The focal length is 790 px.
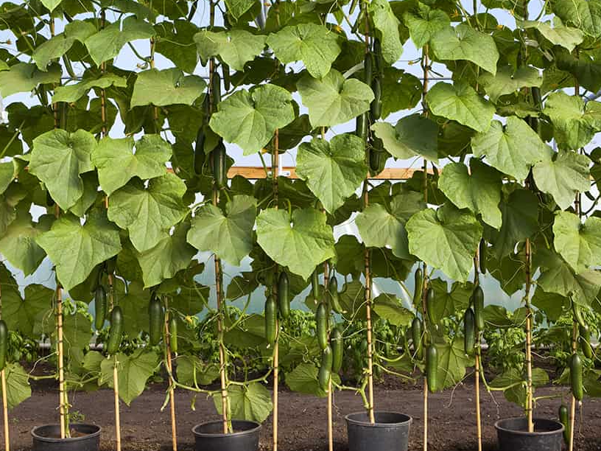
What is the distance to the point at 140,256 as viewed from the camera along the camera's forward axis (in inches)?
120

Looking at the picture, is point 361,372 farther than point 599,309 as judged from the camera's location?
Yes

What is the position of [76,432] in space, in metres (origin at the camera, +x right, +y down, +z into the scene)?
(-0.97, 0.90, 3.50)

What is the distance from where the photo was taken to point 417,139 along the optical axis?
296 cm

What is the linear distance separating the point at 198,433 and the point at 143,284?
2.17 feet

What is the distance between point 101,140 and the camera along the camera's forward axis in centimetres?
294

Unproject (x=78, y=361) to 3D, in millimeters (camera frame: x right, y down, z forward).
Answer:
(-982, 601, 3558)

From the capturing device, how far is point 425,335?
3.30 m

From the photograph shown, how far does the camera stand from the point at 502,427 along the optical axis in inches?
135

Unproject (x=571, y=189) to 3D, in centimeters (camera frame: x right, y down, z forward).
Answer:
(101, -13, 292)

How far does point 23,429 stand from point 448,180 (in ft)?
9.61

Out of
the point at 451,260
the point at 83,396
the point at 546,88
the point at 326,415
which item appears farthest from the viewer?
the point at 83,396

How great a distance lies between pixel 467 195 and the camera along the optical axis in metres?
2.93

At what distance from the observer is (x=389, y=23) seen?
9.55ft

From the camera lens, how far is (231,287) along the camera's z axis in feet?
11.0

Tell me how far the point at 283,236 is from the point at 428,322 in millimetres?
810

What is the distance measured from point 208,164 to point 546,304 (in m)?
1.61

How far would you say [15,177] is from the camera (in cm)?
315

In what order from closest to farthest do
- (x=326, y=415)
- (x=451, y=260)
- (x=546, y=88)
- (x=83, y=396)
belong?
1. (x=451, y=260)
2. (x=546, y=88)
3. (x=326, y=415)
4. (x=83, y=396)

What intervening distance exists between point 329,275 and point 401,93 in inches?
33.6

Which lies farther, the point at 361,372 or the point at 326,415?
the point at 361,372

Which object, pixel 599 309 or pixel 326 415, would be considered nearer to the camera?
pixel 599 309

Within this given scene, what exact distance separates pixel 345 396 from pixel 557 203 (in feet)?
9.68
